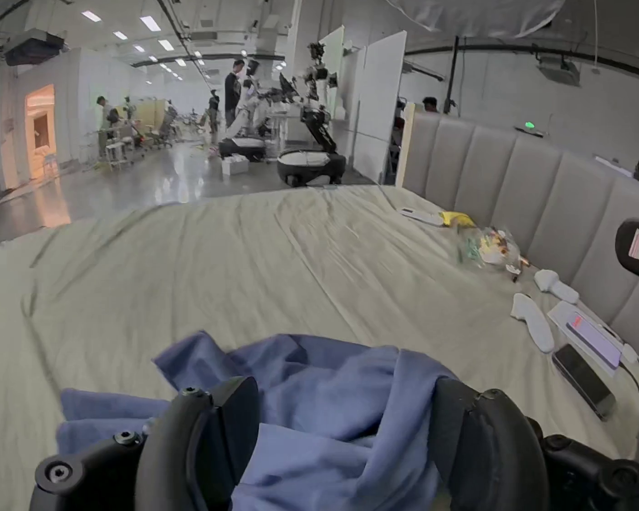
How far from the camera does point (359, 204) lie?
0.821 metres

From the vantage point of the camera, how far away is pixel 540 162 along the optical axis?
0.505 metres

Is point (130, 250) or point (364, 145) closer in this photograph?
point (130, 250)

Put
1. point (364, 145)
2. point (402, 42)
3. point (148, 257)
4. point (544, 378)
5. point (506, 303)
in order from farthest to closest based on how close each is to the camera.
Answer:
point (364, 145) → point (402, 42) → point (148, 257) → point (506, 303) → point (544, 378)

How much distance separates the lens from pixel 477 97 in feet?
18.548

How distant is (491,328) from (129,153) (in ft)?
19.723

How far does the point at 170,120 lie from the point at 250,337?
682.1 cm

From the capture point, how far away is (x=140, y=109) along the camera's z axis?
460.6 centimetres

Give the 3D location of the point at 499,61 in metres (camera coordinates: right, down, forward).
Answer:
(4.765, -5.468, 4.606)

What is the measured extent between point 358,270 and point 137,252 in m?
0.486

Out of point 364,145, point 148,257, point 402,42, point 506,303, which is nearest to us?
point 506,303

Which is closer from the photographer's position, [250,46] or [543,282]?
[543,282]

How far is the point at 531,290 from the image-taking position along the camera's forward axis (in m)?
0.466

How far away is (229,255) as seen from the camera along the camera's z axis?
51.1cm

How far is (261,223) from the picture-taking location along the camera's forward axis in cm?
65.3

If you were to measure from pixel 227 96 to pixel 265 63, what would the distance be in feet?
10.680

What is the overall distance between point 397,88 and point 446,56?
6.604 m

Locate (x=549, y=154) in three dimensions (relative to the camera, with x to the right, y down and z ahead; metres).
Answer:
(0.605, -0.282, 0.475)

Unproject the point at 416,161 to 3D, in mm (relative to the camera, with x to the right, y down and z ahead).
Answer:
(394, -392, 974)

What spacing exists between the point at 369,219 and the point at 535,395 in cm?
59.1

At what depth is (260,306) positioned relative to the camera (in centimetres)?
38.8

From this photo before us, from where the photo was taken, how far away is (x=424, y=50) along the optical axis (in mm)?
6269

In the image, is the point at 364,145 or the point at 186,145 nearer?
the point at 364,145
